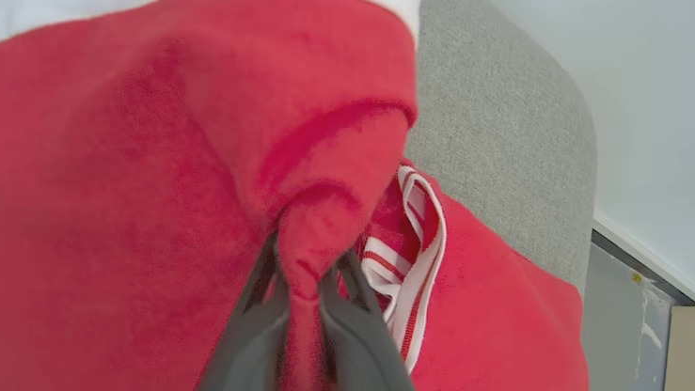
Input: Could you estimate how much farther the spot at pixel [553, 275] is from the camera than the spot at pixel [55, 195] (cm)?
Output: 16.7 cm
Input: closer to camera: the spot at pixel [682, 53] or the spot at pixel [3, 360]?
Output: the spot at pixel [3, 360]
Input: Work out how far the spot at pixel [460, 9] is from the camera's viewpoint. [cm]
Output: 33.5 cm
